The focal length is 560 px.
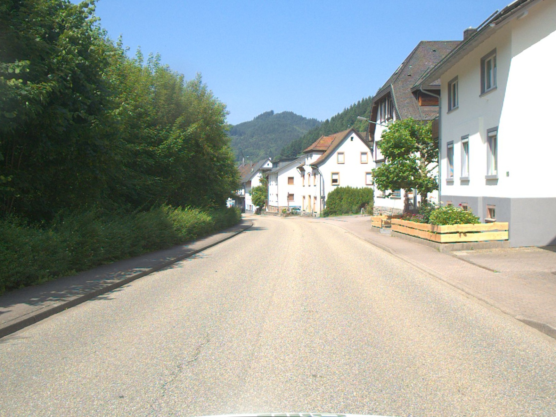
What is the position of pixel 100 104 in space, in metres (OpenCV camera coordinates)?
(-5.49, -3.07, 17.26)

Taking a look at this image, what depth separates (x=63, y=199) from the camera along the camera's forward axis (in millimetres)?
17899

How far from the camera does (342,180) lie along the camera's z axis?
79192mm

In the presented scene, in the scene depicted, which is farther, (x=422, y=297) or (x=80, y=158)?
(x=80, y=158)

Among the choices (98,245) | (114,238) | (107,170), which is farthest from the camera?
(107,170)

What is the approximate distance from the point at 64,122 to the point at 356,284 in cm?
826

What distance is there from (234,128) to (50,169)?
22932 mm

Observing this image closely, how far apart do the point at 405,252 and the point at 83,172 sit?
10787mm

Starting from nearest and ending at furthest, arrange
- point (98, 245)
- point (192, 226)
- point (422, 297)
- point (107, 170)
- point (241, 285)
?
point (422, 297) → point (241, 285) → point (98, 245) → point (107, 170) → point (192, 226)

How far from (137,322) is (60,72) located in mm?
8587

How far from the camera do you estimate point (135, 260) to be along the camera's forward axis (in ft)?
57.3

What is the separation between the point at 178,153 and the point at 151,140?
62.5 inches

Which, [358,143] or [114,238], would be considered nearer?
[114,238]

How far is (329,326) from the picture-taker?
7.55m

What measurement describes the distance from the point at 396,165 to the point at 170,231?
15163 mm

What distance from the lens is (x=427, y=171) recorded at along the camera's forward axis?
110 feet

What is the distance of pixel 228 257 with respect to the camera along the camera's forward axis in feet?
61.3

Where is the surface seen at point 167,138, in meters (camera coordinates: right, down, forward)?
(-6.17, -3.74, 31.18)

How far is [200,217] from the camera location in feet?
94.8

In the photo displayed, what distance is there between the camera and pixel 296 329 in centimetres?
725

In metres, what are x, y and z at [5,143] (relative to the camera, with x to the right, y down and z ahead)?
(-7.37, -1.67, 15.08)

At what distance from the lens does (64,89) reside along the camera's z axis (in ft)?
46.0

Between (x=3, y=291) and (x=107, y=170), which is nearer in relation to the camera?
(x=3, y=291)
